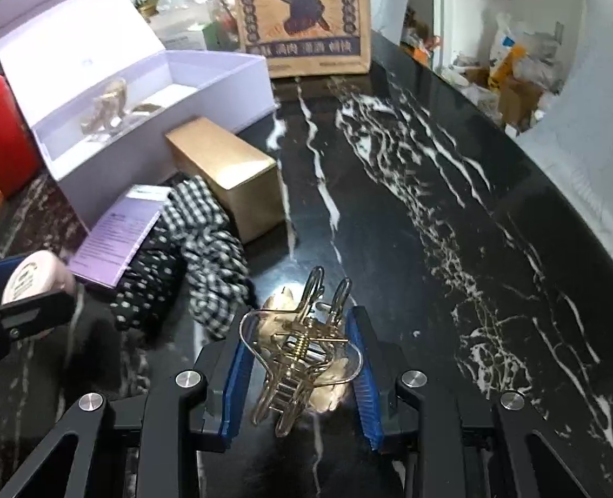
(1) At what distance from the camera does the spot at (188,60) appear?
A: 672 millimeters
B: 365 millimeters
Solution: B: 365 millimeters
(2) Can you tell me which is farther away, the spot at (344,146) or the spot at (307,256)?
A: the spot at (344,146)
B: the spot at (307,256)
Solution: A: the spot at (344,146)
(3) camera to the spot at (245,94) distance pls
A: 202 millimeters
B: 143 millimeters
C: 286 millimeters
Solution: C: 286 millimeters
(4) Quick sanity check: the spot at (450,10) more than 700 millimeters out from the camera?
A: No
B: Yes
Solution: B: Yes
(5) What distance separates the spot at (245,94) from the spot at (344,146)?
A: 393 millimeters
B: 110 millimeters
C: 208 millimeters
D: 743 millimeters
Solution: B: 110 millimeters
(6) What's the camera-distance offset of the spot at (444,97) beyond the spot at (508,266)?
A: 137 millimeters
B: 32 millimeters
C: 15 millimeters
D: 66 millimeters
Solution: A: 137 millimeters
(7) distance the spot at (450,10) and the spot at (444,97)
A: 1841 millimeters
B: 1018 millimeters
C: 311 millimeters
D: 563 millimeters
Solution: A: 1841 millimeters
